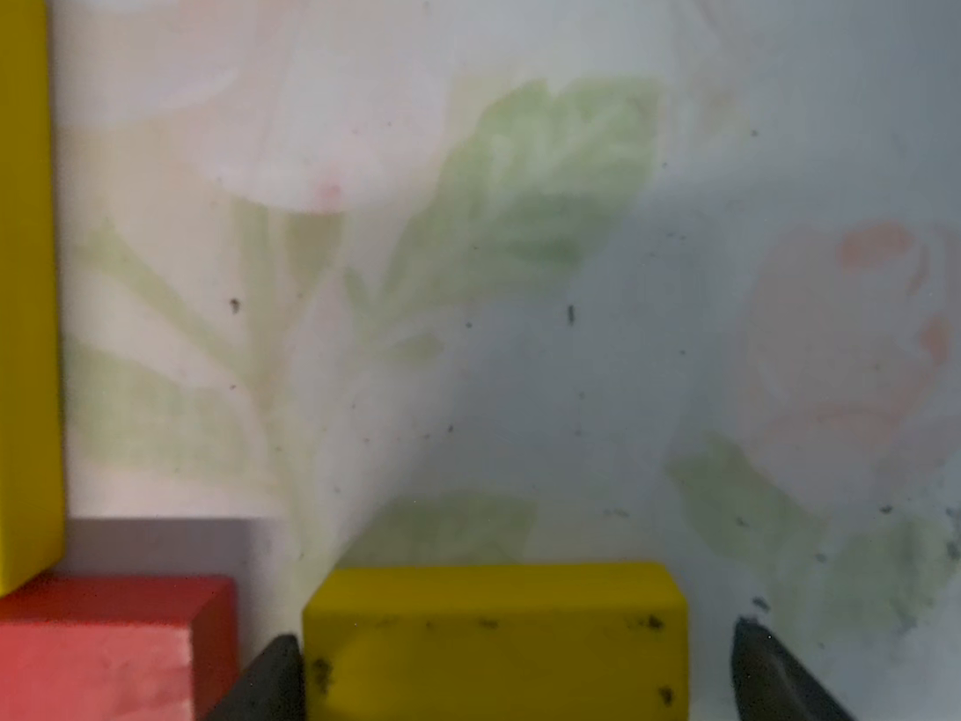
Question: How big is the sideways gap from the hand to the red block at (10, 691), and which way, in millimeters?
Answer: Left: 77 millimeters.

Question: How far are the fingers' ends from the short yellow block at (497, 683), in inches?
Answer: 0.3 inches.

